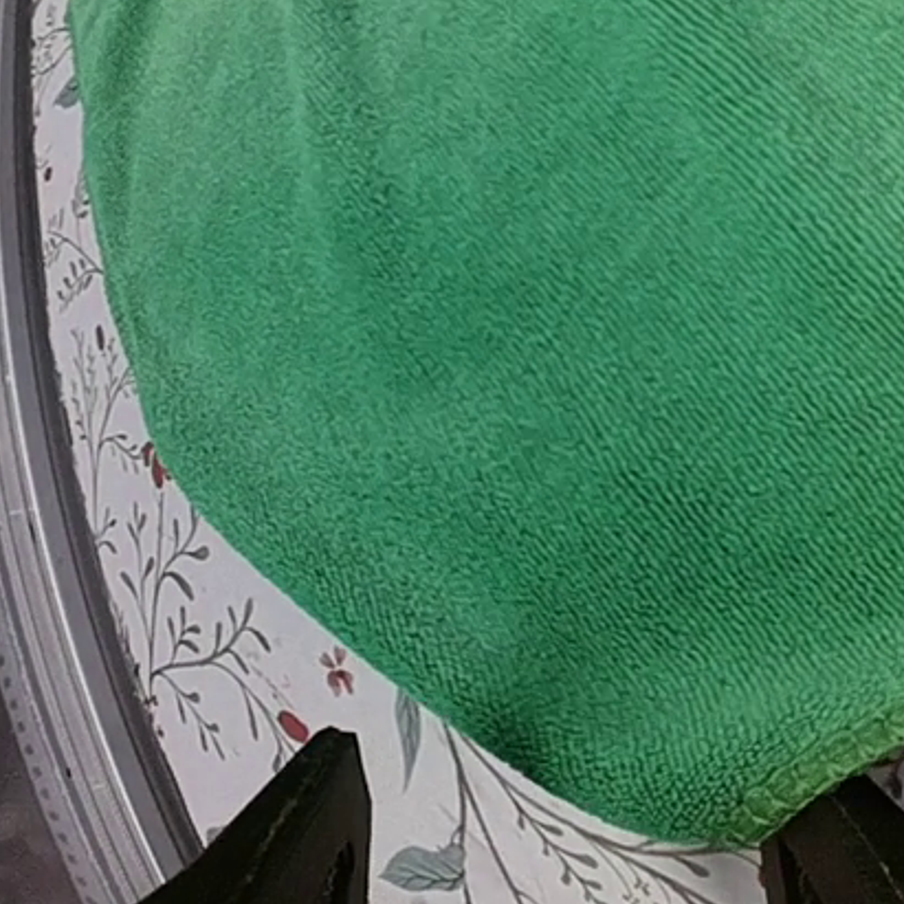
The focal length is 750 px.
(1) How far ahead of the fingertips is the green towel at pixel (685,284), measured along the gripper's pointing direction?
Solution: About 3.4 cm
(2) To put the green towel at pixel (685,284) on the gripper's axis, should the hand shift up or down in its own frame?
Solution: Up
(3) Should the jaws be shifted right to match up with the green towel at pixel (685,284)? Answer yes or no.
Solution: Yes
